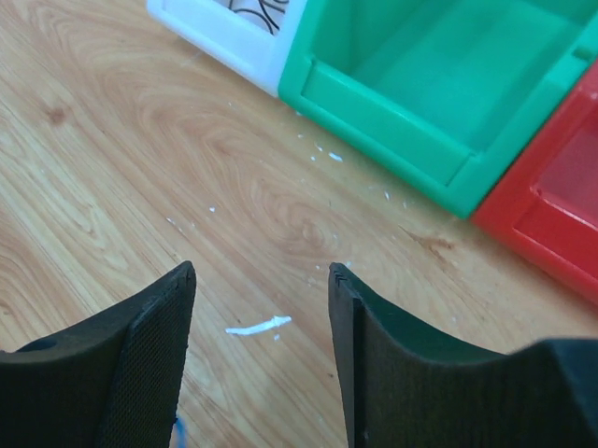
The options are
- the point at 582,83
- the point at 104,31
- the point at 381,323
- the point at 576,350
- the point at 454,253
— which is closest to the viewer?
the point at 576,350

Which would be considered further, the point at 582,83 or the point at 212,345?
the point at 212,345

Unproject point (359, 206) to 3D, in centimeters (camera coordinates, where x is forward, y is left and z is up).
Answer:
(22.6, -3.3, 1.0)

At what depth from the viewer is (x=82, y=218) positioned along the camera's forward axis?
238mm

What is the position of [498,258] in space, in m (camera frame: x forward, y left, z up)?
(0.208, -0.101, -0.017)

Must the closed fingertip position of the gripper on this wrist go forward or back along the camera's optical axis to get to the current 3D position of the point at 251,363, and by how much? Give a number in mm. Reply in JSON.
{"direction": "forward", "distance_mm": 49}

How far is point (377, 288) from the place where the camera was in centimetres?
20.7

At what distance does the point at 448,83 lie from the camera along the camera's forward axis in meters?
0.249

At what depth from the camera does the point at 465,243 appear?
21.3 cm

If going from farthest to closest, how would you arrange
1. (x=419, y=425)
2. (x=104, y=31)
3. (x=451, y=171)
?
(x=104, y=31) > (x=451, y=171) > (x=419, y=425)

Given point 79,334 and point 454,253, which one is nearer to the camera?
point 79,334

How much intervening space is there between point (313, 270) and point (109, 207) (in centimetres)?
13.1

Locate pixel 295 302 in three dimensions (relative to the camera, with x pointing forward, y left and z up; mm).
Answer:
(208, 2, -41)

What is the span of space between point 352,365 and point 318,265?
112mm

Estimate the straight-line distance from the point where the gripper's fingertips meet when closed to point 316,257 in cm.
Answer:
7.1

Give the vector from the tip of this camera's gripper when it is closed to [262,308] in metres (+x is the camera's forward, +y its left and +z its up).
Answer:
(0.059, 0.006, -0.025)

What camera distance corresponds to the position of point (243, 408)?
0.623 feet

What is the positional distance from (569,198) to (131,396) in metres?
0.224

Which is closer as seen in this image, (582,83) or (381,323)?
(381,323)

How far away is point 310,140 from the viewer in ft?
0.806

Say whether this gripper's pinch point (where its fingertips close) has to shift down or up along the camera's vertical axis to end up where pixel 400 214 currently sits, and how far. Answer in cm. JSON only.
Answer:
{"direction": "up", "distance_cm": 2.4}

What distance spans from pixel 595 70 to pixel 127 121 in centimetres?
25.2

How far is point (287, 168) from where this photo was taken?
0.239 metres

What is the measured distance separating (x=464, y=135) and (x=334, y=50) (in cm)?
8.9

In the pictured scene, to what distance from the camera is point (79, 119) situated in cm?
27.0

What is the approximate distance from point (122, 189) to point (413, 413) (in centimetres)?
22.9

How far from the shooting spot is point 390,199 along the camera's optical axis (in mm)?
226
